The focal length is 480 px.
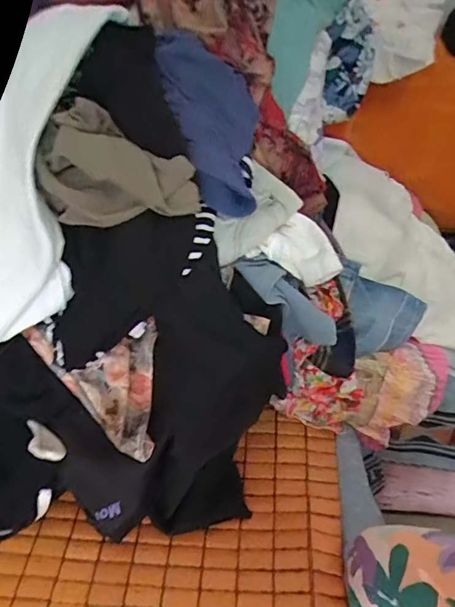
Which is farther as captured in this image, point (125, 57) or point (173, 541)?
point (173, 541)

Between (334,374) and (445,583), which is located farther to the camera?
(334,374)

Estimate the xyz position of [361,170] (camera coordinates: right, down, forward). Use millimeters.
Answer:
(226, -224, 812)

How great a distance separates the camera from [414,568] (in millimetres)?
448

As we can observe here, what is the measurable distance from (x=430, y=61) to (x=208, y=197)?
518 millimetres

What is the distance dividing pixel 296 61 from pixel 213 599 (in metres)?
0.681

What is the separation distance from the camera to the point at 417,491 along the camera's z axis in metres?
0.837

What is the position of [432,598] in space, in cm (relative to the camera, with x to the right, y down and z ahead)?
(18.2, 26.1, 42.7)

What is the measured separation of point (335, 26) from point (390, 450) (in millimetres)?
665

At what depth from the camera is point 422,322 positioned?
75.9 cm

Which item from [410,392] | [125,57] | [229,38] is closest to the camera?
[125,57]

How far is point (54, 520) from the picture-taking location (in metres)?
0.562

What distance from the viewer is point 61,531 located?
1.806 ft

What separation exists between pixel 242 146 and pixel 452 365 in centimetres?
45.7

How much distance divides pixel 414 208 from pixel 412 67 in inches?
9.58

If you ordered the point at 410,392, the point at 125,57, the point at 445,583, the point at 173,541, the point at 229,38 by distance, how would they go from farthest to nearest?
the point at 410,392 → the point at 229,38 → the point at 173,541 → the point at 125,57 → the point at 445,583

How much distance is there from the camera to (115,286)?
499 mm

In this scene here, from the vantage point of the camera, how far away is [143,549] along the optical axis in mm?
537

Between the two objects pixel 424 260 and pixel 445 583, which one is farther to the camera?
pixel 424 260

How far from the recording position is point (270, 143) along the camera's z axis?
662 millimetres

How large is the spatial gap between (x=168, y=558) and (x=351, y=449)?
0.890 feet

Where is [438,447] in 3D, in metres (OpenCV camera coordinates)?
(0.335, 0.229, 0.764)

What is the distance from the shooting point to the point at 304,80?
69.1 centimetres
